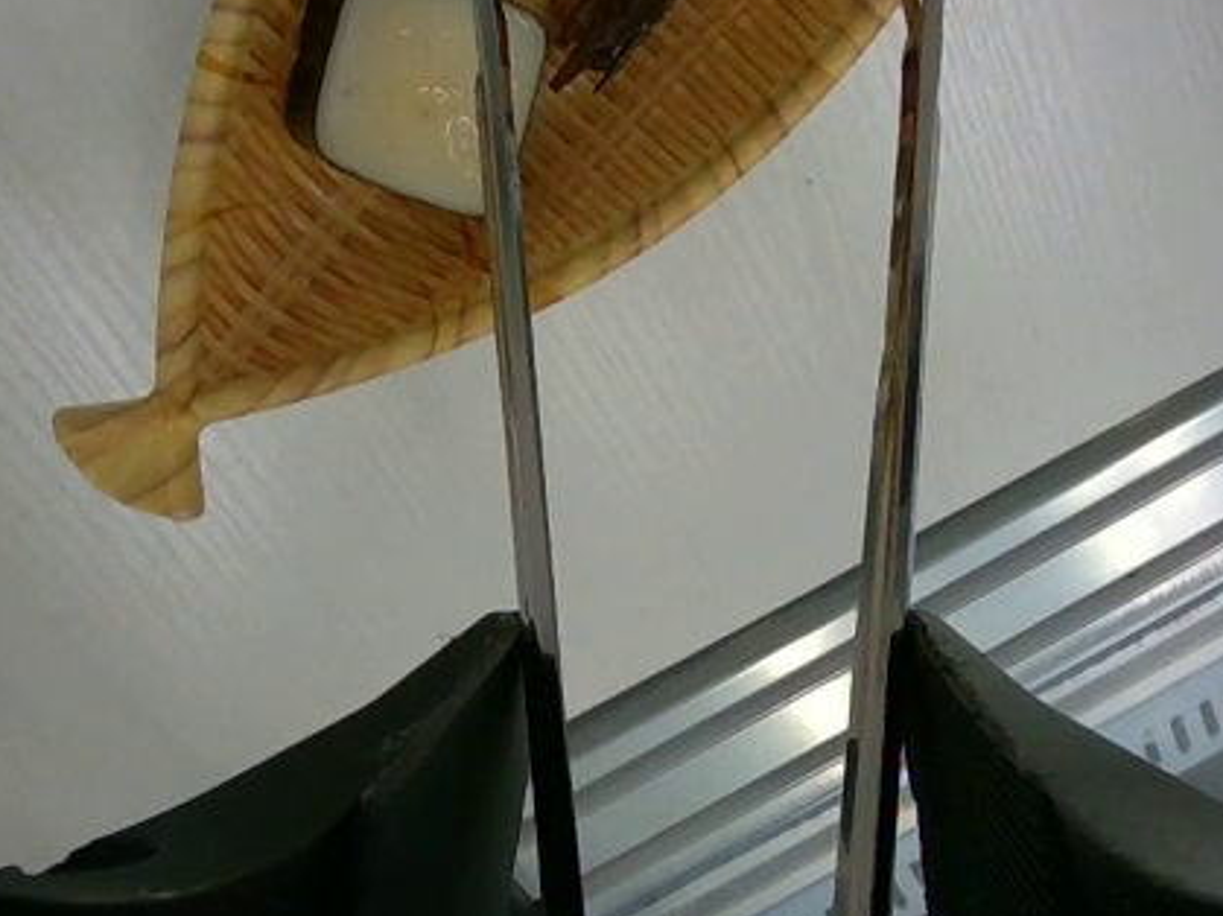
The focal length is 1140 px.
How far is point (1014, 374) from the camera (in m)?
0.317
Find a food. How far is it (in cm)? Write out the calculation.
Position in the image: (383, 103)
Edge pixels: (293, 83), (474, 83)
Size in pixels = 474 - 293 = 181 px
Real size ≈ 3.5 cm
Depth = focal length * real size / size in pixels = 1140 * 3.5 / 181 = 22.0 cm
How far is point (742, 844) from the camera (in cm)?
36.7
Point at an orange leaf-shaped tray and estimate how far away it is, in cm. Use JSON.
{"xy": [313, 284], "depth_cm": 24.1}
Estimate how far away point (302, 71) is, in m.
0.221
